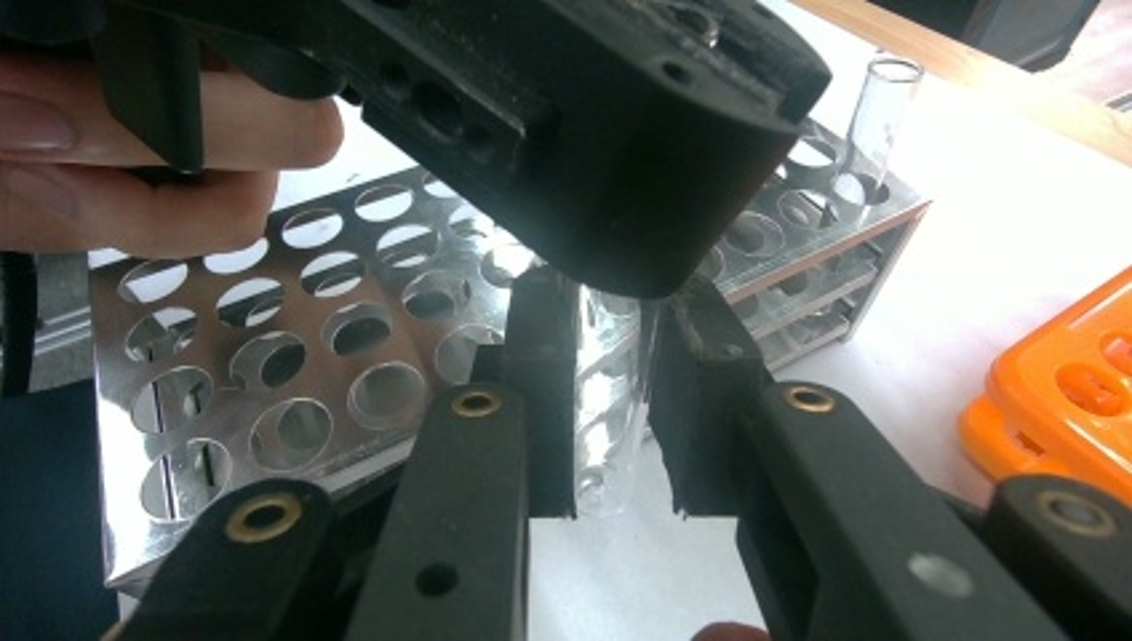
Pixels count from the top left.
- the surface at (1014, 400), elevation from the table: 4.3cm
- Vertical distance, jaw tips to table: 10.2cm
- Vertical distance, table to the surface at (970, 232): 0.0cm
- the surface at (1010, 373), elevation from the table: 4.6cm
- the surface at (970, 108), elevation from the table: 0.0cm
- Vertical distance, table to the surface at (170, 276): 6.9cm
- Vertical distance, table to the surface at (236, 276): 7.1cm
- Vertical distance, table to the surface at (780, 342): 1.6cm
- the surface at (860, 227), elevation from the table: 7.2cm
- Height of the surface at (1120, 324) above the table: 4.9cm
